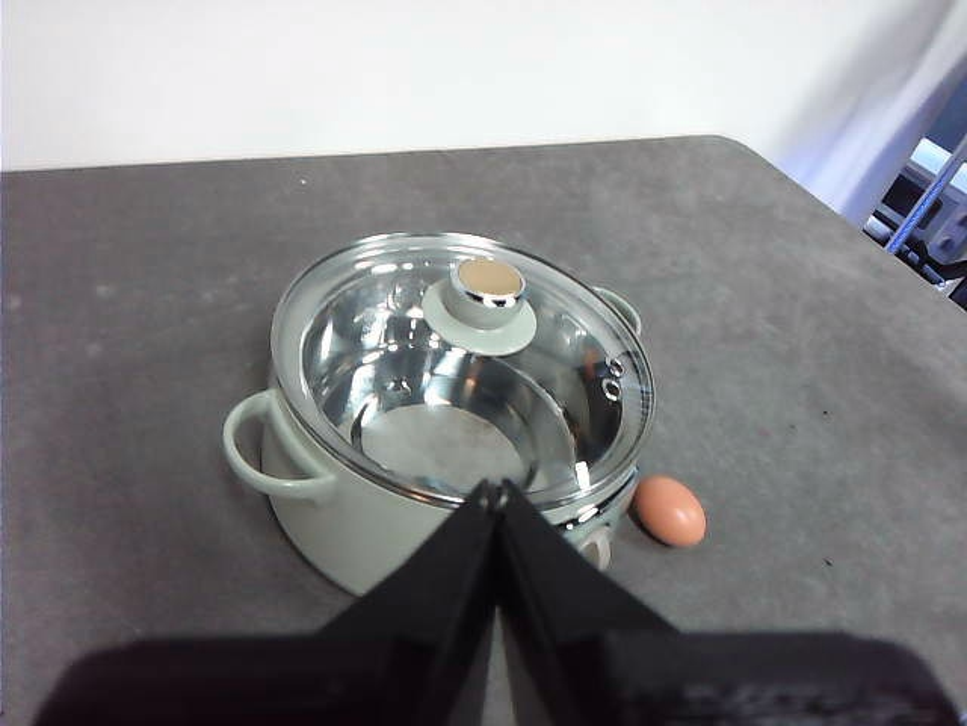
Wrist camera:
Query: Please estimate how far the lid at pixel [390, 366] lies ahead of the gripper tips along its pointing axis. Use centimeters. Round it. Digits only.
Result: 35
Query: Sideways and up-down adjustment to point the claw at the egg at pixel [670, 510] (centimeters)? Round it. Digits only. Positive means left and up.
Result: (-13, -21)
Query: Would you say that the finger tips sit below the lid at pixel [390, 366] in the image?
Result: yes
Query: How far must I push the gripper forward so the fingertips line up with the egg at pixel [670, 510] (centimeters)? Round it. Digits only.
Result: 32
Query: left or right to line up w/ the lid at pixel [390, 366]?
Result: left
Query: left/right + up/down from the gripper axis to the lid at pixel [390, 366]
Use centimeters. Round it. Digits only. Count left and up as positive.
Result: (8, -11)
